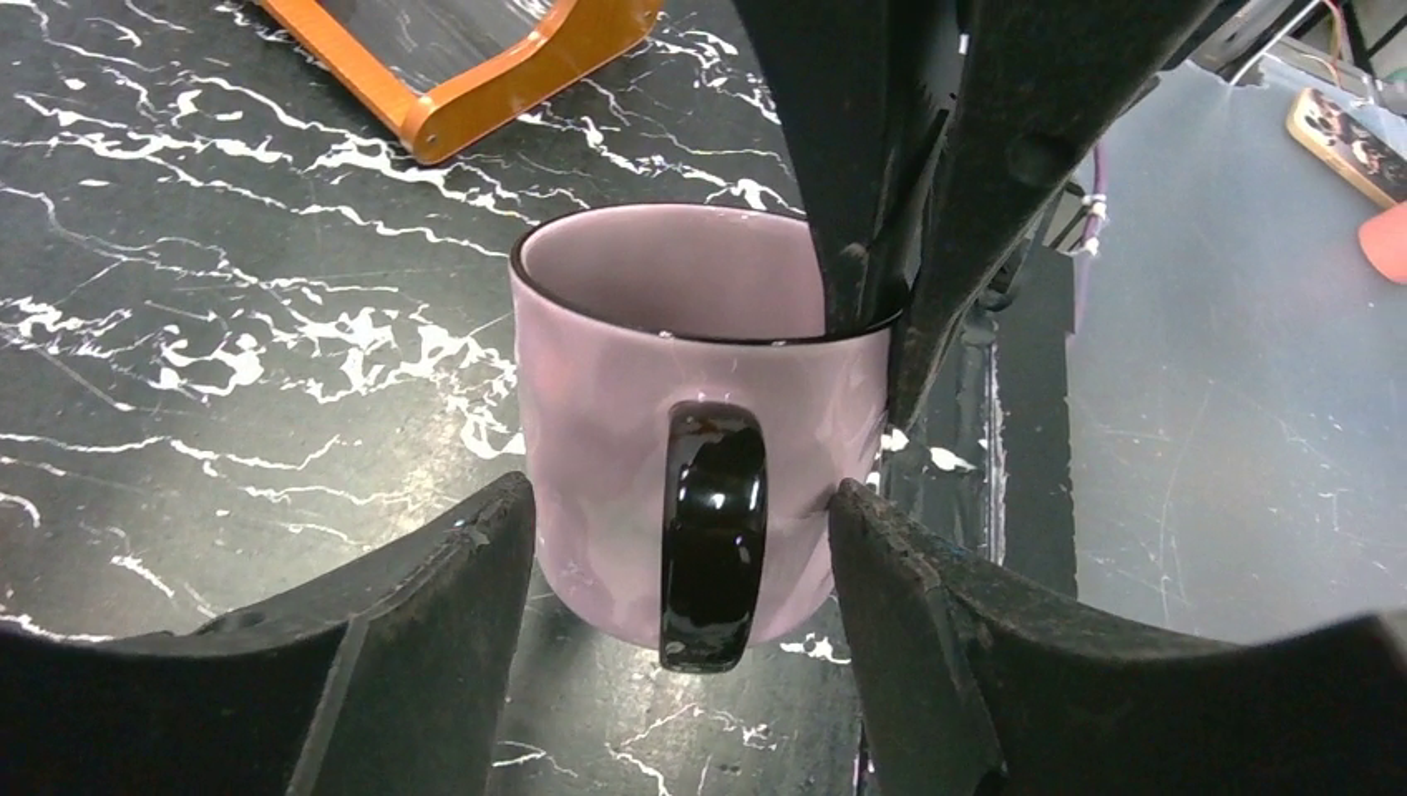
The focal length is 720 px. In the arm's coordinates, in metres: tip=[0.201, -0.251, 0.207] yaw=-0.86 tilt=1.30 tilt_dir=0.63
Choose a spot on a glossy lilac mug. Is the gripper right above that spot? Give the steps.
Glossy lilac mug: pixel (701, 407)
Where the gripper would land: (679, 490)
Gap right in the image ≈ -0.004 m
Gap up in the image ≈ 0.006 m
Image right, in the arm's axes = (cos(yaw), sin(yaw)) = (cos(-0.86), sin(-0.86)) = (0.652, -0.758)
Image up, in the arm's axes = (-sin(yaw), cos(yaw)) = (0.758, 0.652)
Move = gap right * image right + gap up * image up = -0.004 * (0.652, -0.758) + 0.006 * (0.758, 0.652) = (0.002, 0.007) m
New position = tip + move = (0.201, -0.251) + (0.002, 0.007) = (0.203, -0.244) m
Distance to move = sqrt(0.002^2 + 0.007^2) = 0.007 m
Lined up (within 0.02 m)? 0.007 < 0.02, so yes
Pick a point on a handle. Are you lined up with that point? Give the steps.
Handle: pixel (715, 476)
Where the gripper would land: (679, 490)
Gap right in the image ≈ -0.005 m (as if seen from straight overhead; perspective puts the point's pixel right of the landing spot)
Gap up in the image ≈ -0.009 m
Image right, in the arm's axes = (cos(yaw), sin(yaw)) = (cos(-0.86), sin(-0.86)) = (0.652, -0.758)
Image up, in the arm's axes = (-sin(yaw), cos(yaw)) = (0.758, 0.652)
Move = gap right * image right + gap up * image up = -0.005 * (0.652, -0.758) + (-0.009) * (0.758, 0.652) = (-0.010, -0.002) m
New position = tip + move = (0.201, -0.251) + (-0.010, -0.002) = (0.191, -0.253) m
Distance to move = sqrt((-0.010)^2 + (-0.002)^2) = 0.010 m
Lined up (within 0.02 m)? 0.010 < 0.02, so yes
